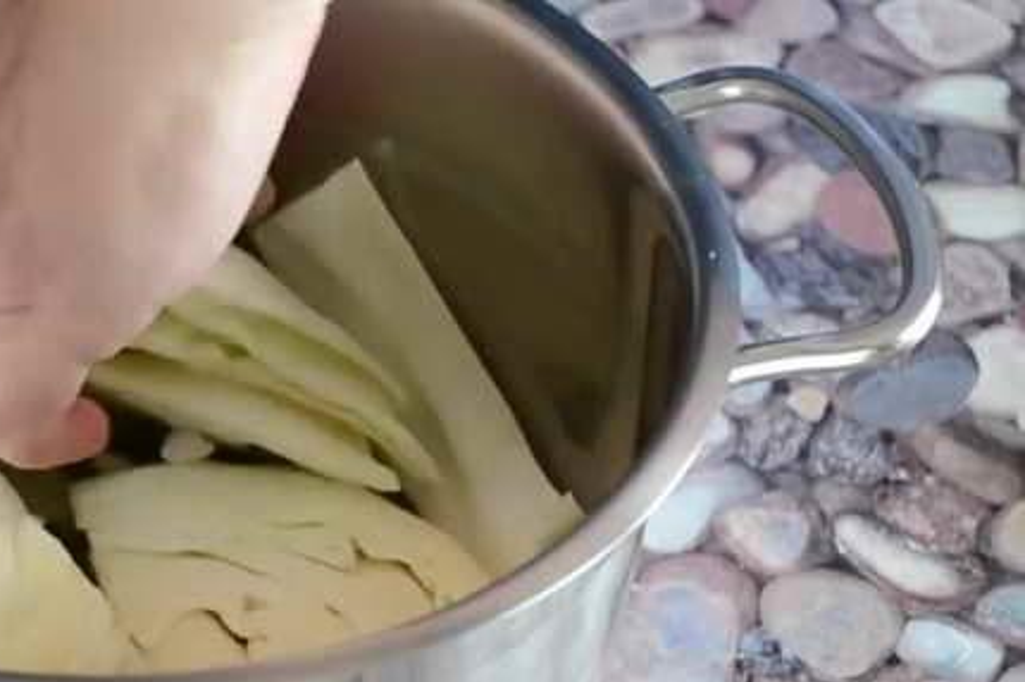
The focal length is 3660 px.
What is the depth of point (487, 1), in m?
0.774
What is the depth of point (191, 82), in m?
0.633
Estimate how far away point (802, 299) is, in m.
0.898
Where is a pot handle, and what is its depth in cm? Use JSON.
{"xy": [885, 189], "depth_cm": 74.0}
